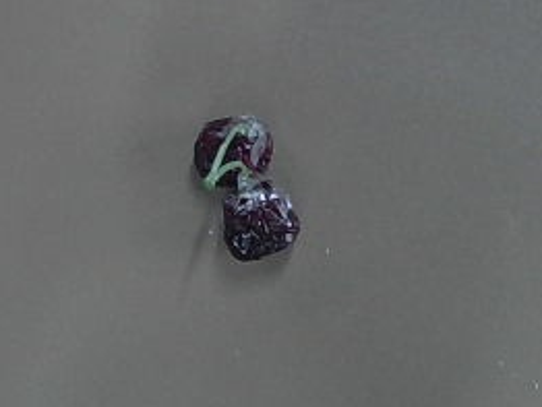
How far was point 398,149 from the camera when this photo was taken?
0.336 meters

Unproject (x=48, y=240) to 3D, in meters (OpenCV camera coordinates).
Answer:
(-0.082, 0.014, 0.348)

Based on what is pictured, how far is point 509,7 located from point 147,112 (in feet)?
0.432

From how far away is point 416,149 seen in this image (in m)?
0.335

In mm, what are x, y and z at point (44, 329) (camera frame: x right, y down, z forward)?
(-83, 46, 348)

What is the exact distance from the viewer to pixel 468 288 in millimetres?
333

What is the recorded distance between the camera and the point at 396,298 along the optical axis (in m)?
0.336

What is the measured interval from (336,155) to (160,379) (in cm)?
10.1

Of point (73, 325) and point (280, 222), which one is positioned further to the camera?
point (73, 325)

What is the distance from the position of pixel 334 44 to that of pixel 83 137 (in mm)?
97

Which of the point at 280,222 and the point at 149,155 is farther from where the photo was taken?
the point at 149,155

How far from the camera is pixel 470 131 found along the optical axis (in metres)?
0.333

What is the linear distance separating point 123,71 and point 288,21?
0.206 ft

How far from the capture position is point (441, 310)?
334 millimetres

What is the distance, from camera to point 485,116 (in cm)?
33.3

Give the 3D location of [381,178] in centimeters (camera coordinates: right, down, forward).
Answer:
(3.8, -0.9, 33.6)

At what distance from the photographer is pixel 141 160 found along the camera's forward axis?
1.129 feet

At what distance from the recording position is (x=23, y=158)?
0.349 m

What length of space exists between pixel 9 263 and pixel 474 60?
0.597 feet

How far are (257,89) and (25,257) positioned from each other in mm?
105
